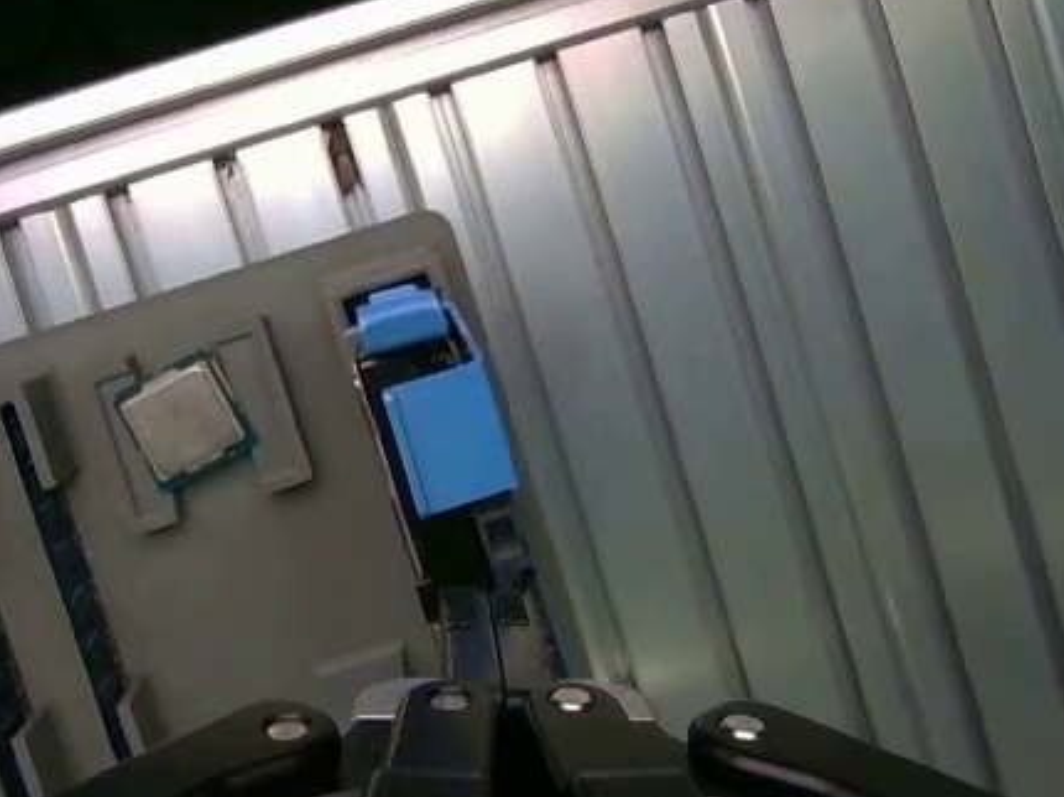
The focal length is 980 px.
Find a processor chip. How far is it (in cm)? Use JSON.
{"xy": [184, 417], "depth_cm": 32.6}
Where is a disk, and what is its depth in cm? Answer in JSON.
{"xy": [436, 422], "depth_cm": 19.0}
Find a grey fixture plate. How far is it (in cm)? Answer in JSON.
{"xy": [270, 570], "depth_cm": 34.0}
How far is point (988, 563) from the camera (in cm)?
36.0
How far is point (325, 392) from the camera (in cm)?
33.9
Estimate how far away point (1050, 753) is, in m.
0.362
